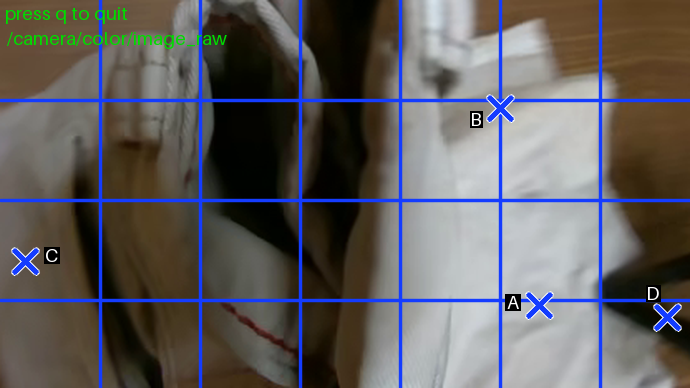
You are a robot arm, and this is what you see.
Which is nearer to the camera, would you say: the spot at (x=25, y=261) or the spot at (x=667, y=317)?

the spot at (x=25, y=261)

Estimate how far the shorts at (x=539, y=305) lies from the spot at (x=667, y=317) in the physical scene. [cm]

~7 cm

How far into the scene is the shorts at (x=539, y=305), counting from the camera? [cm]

~31 cm

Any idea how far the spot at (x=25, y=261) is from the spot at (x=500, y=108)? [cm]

~24 cm

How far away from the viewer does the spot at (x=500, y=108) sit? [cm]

~31 cm

